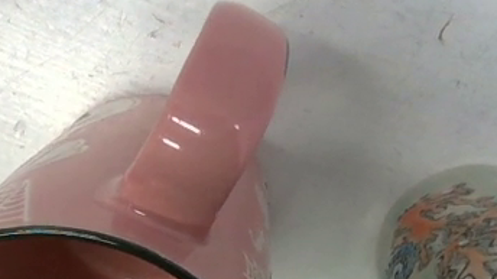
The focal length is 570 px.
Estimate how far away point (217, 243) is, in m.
0.123
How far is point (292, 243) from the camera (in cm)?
23.4
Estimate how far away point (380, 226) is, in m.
0.230
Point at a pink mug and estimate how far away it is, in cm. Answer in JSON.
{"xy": [137, 214], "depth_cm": 11.1}
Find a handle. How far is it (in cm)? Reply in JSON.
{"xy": [189, 164], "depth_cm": 10.5}
